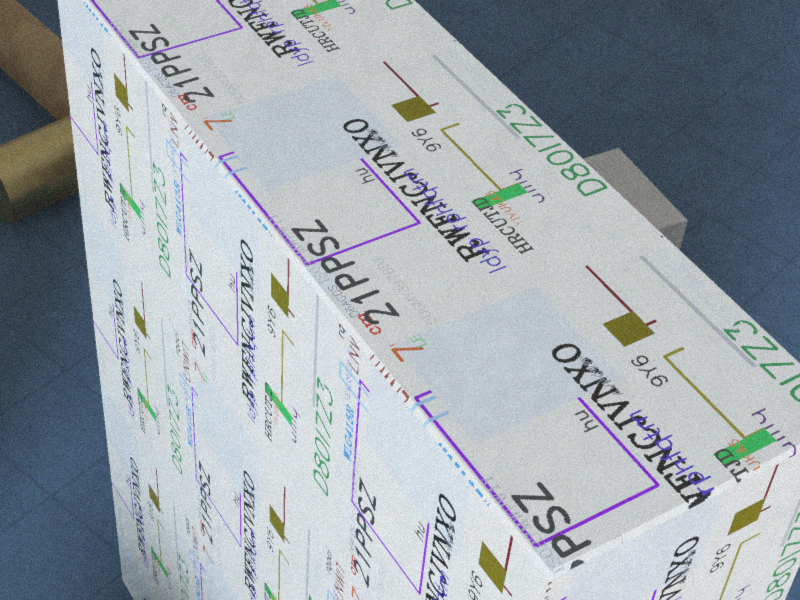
### Pixel (307,281) vs pixel (21,400): is the first one farther from the camera? Return a boolean.
False

### Pixel (210,470) nearer to the lens than pixel (57,336)? Return a boolean.
True

### Quick check: how far is pixel (654,42) from pixel (307,281)? In mm, please. Tell me briefly.
About 457 millimeters.

### Please tell me the depth of pixel (654,42) as seen from the camera. In mm, please. Tell me briefly.
Approximately 662 millimeters.

### the depth at pixel (167,473)? In mm, please. Tell me briefly.
Around 355 millimeters.

### Tell me the distance between the camera and pixel (118,352). In mm, please. Tell me briefly.
Its depth is about 356 millimeters.

### Give me the direct distance from pixel (118,352) to pixel (210,470). In mm, please. Tell me briefly.
That's roughly 49 millimeters.

